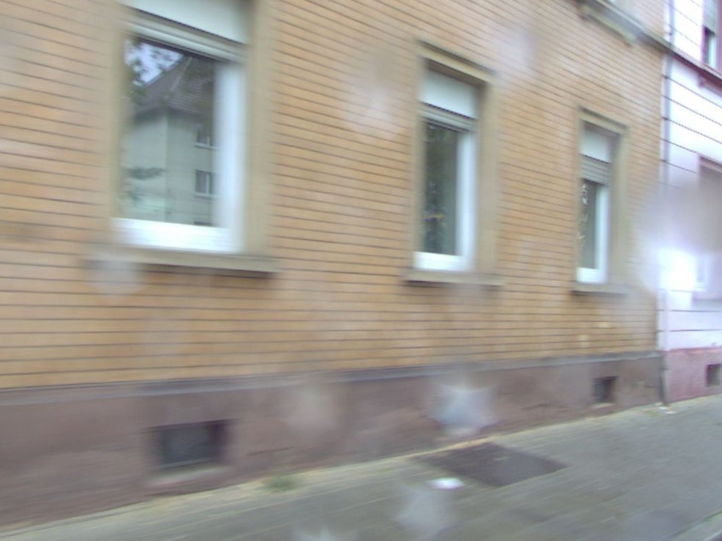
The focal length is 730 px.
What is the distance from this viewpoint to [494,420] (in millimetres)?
7159

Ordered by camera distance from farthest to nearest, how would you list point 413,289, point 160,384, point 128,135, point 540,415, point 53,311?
point 540,415
point 413,289
point 128,135
point 160,384
point 53,311

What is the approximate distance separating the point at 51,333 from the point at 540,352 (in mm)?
5390

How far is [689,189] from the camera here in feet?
35.8

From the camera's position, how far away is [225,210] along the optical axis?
5284 millimetres

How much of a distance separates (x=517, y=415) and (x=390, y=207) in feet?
8.70

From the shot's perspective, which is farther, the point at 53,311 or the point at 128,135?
the point at 128,135

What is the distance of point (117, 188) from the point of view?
14.4ft

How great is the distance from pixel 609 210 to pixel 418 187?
4.05 meters

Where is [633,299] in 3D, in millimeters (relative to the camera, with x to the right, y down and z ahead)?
(3442, 364, 9597)

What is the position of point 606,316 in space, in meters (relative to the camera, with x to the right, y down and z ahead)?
(2.96, 0.54, 9.10)

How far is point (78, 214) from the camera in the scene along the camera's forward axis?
13.9 feet

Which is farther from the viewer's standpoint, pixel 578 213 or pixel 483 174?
pixel 578 213

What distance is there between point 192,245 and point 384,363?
6.54 feet

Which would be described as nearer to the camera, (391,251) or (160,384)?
(160,384)

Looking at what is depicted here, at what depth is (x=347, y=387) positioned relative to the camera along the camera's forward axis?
5664 millimetres

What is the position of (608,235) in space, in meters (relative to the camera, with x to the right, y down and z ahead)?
(3.13, -0.41, 9.57)

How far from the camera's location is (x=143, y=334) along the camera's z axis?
14.8 feet

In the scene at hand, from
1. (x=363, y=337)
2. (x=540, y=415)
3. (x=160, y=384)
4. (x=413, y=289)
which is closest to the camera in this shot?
(x=160, y=384)

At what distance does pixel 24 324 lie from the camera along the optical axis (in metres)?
3.97

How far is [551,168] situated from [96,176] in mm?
5335

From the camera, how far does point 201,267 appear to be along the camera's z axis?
15.9 feet

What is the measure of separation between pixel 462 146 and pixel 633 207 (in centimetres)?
344
